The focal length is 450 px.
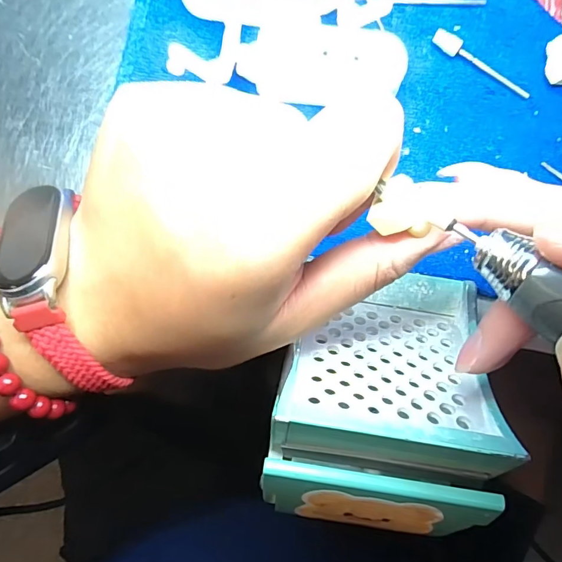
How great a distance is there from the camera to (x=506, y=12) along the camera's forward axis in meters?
0.205

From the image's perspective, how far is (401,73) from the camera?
0.189 meters

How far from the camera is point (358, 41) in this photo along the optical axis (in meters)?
0.191

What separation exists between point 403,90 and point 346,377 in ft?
0.432

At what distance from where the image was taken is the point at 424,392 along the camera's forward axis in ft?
0.500

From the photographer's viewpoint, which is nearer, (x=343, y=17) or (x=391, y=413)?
(x=391, y=413)

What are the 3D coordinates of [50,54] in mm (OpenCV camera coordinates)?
(-104, -102, 218)

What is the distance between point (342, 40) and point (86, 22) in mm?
119

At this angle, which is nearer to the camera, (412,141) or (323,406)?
(323,406)

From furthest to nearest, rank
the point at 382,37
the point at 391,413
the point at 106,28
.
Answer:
1. the point at 106,28
2. the point at 382,37
3. the point at 391,413

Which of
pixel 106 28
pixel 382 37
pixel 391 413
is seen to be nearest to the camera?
pixel 391 413

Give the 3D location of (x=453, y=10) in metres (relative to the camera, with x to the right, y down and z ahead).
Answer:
(0.078, -0.120, 0.207)

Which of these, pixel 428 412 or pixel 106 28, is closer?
pixel 428 412

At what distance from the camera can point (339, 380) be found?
0.508 ft

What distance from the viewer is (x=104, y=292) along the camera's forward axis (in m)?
0.139

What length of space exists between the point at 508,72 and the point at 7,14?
0.228m

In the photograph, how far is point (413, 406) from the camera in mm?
147

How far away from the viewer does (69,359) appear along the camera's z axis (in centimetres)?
15.0

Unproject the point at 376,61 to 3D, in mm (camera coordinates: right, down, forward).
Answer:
(40, -90, 191)

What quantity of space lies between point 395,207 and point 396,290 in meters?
0.075

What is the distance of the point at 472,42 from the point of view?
20.5 cm

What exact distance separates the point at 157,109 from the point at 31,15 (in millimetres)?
131

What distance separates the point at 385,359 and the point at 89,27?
20.0 centimetres
